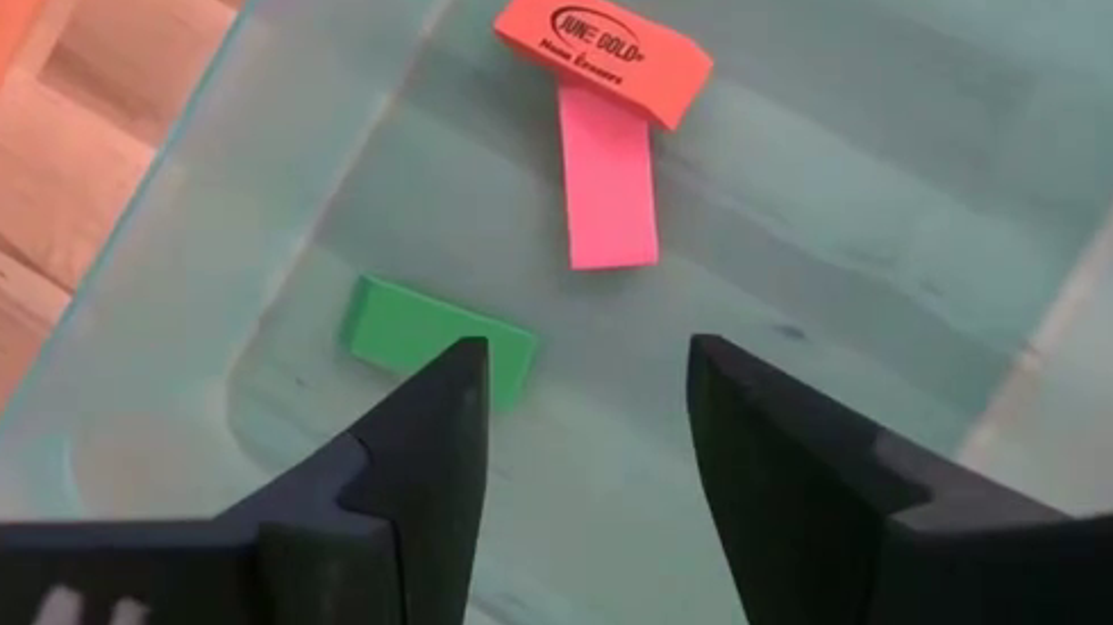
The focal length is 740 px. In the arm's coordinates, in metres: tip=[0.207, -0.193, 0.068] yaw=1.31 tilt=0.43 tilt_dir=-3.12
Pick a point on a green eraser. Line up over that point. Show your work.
Green eraser: pixel (405, 326)
Spot straight below the gripper: (607, 329)
Offset right in the picture ≈ -0.050 m
Offset up in the picture ≈ 0.001 m
Picture right, in the arm's axes = (cos(yaw), sin(yaw)) = (cos(1.31), sin(1.31)) = (0.258, 0.966)
Picture up, in the arm's axes = (-sin(yaw), cos(yaw)) = (-0.966, 0.258)
Move = offset right × picture right + offset up × picture up = -0.050 × (0.258, 0.966) + 0.001 × (-0.966, 0.258) = (-0.014, -0.048) m
Target = tip + move = (0.207, -0.193) + (-0.014, -0.048) = (0.193, -0.241) m
Distance to move = √((-0.014)² + (-0.048)²) = 0.050 m
Lined up before the move (within 0.02 m)? 0.050 ≥ 0.02, so no
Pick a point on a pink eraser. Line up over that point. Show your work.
Pink eraser: pixel (607, 128)
Spot straight below the gripper: (607, 329)
Offset right in the picture ≈ 0.000 m
Offset up in the picture ≈ 0.049 m
Picture right, in the arm's axes = (cos(yaw), sin(yaw)) = (cos(1.31), sin(1.31)) = (0.258, 0.966)
Picture up, in the arm's axes = (-sin(yaw), cos(yaw)) = (-0.966, 0.258)
Move = offset right × picture right + offset up × picture up = 0.000 × (0.258, 0.966) + 0.049 × (-0.966, 0.258) = (-0.047, 0.013) m
Target = tip + move = (0.207, -0.193) + (-0.047, 0.013) = (0.160, -0.180) m
Distance to move = √((-0.047)² + 0.013²) = 0.049 m
Lined up before the move (within 0.02 m)? 0.049 ≥ 0.02, so no
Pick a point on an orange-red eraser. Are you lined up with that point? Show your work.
Orange-red eraser: pixel (612, 48)
Spot straight below the gripper: (607, 329)
Offset right in the picture ≈ 0.002 m
Offset up in the picture ≈ 0.067 m
Picture right, in the arm's axes = (cos(yaw), sin(yaw)) = (cos(1.31), sin(1.31)) = (0.258, 0.966)
Picture up, in the arm's axes = (-sin(yaw), cos(yaw)) = (-0.966, 0.258)
Move = offset right × picture right + offset up × picture up = 0.002 × (0.258, 0.966) + 0.067 × (-0.966, 0.258) = (-0.064, 0.019) m
Target = tip + move = (0.207, -0.193) + (-0.064, 0.019) = (0.143, -0.174) m
Distance to move = √((-0.064)² + 0.019²) = 0.067 m
Lined up (within 0.02 m)? 0.067 ≥ 0.02, so no
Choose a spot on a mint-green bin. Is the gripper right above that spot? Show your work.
Mint-green bin: pixel (950, 160)
Spot straight below the gripper: (607, 329)
Offset right in the picture ≈ 0.084 m
Offset up in the picture ≈ 0.042 m
Picture right, in the arm's axes = (cos(yaw), sin(yaw)) = (cos(1.31), sin(1.31)) = (0.258, 0.966)
Picture up, in the arm's axes = (-sin(yaw), cos(yaw)) = (-0.966, 0.258)
Move = offset right × picture right + offset up × picture up = 0.084 × (0.258, 0.966) + 0.042 × (-0.966, 0.258) = (-0.019, 0.092) m
Target = tip + move = (0.207, -0.193) + (-0.019, 0.092) = (0.188, -0.101) m
Distance to move = √((-0.019)² + 0.092²) = 0.094 m
Lined up (within 0.02 m)? 0.094 ≥ 0.02, so no
